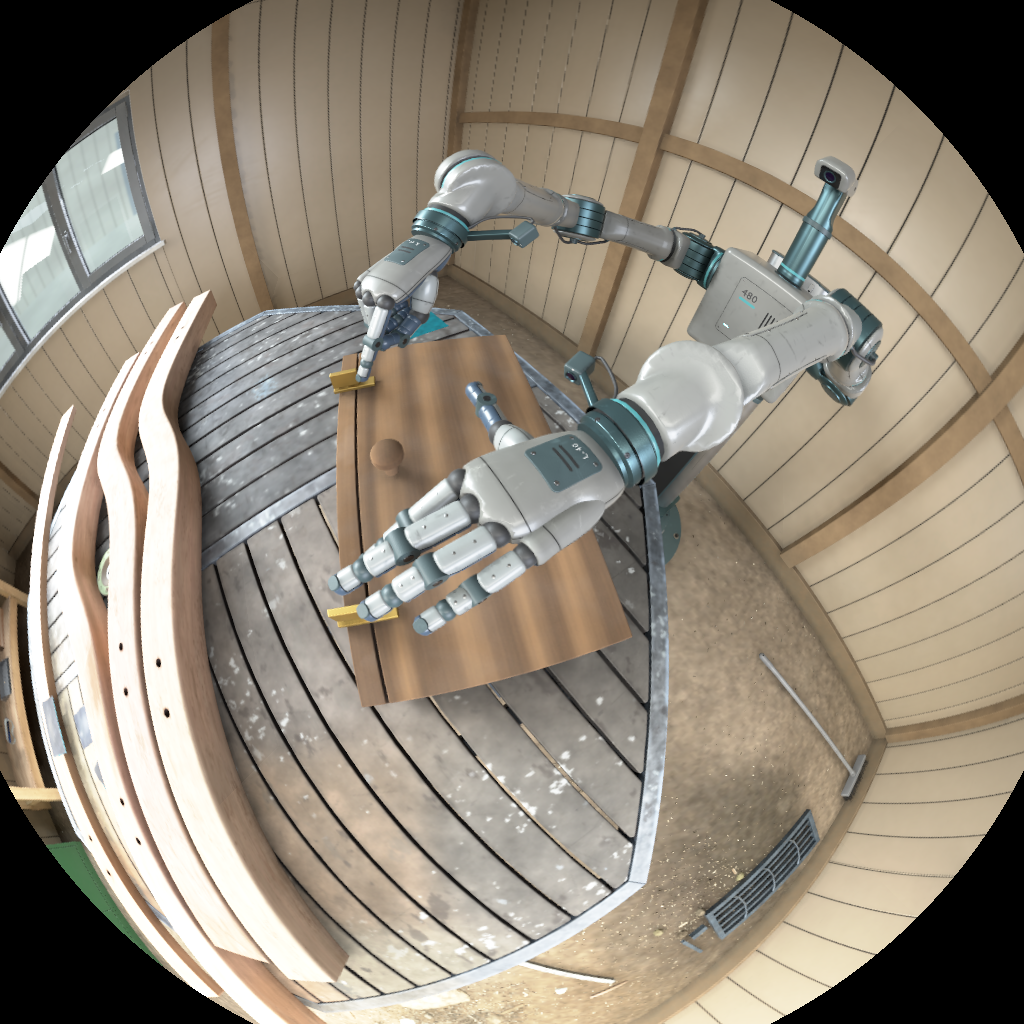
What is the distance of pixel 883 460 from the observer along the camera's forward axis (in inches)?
28.51

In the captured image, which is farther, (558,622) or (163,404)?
(163,404)

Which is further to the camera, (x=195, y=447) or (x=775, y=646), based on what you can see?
(x=775, y=646)

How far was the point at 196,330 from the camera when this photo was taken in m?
0.608

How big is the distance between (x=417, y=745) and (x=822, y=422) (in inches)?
60.60

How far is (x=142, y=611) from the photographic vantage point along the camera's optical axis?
0.268 metres

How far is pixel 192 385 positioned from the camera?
55.9cm

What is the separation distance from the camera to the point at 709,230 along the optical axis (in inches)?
33.38

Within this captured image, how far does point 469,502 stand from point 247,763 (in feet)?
1.560

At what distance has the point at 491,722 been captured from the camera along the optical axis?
1.180 feet

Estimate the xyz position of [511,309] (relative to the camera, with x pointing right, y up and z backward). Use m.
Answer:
(-0.003, 1.335, -2.012)

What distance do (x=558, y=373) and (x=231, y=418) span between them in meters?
1.643

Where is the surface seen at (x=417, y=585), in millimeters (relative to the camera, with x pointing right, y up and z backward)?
(-49, -38, -173)

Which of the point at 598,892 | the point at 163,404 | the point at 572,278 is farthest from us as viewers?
the point at 572,278

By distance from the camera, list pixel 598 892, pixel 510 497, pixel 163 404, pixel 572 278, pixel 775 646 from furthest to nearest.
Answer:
pixel 572 278 > pixel 775 646 > pixel 163 404 > pixel 598 892 > pixel 510 497

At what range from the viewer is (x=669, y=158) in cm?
73.0

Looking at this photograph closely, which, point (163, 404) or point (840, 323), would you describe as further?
point (163, 404)

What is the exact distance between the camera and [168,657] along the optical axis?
254 mm

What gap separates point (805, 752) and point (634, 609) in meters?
1.684

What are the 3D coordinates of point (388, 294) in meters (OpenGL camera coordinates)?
(-0.116, 0.204, -0.266)

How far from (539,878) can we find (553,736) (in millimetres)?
212

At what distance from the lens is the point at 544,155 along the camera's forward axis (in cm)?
108.5

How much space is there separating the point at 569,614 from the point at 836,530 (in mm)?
1467
